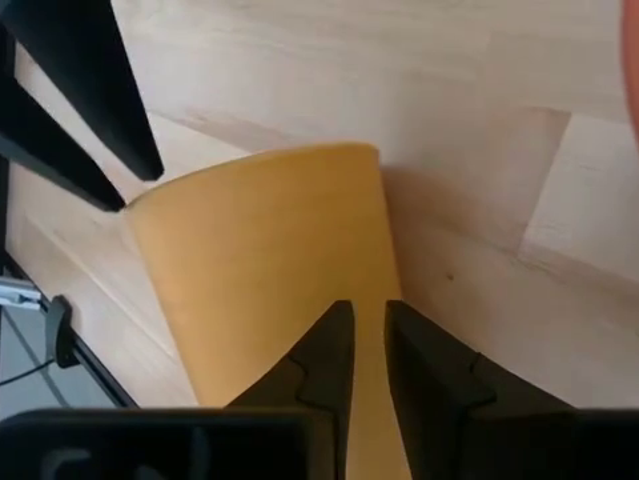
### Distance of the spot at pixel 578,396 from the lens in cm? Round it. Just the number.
13

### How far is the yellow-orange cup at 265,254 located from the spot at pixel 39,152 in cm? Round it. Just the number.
6

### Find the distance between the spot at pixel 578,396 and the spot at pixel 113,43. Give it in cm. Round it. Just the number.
16

